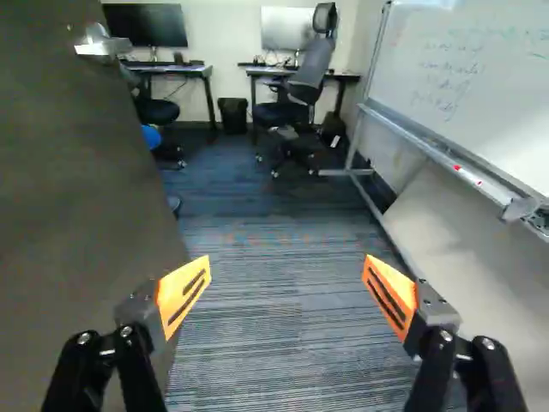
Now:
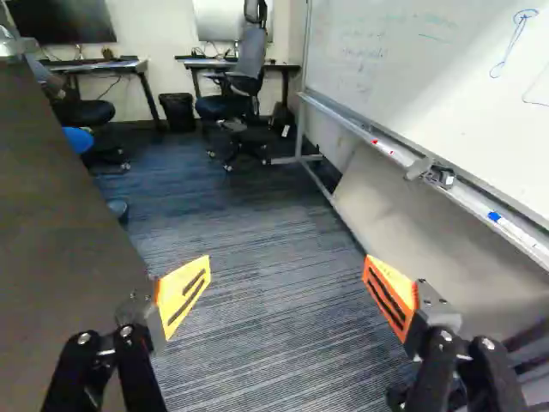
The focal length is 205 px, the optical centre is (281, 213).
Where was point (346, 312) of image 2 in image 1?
[392, 354]
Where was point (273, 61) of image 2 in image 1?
[331, 70]
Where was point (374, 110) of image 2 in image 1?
[457, 131]
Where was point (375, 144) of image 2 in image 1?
[457, 171]
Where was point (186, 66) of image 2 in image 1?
[247, 73]
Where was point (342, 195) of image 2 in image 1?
[396, 218]
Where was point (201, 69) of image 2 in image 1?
[260, 77]
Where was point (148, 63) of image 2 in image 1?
[213, 68]
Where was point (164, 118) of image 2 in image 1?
[220, 120]
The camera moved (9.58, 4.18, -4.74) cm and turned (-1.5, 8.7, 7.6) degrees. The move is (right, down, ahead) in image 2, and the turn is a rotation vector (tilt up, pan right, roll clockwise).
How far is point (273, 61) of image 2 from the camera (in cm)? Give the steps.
Same point in image 1: (331, 70)
Lens distortion: small
Corrected for the turn = (331, 70) rotated by (1.5, -8.7, -7.6) degrees = (280, 61)
Disparity in x = 280 - 273 = 7 px, too small to triangulate
Depth ≈ 243.1 cm
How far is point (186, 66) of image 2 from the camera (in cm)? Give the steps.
Same point in image 1: (247, 73)
Lens distortion: small
Corrected for the turn = (247, 73) rotated by (1.5, -8.7, -7.6) degrees = (193, 67)
Disparity in x = 193 - 186 = 7 px, too small to triangulate
Depth ≈ 202.0 cm
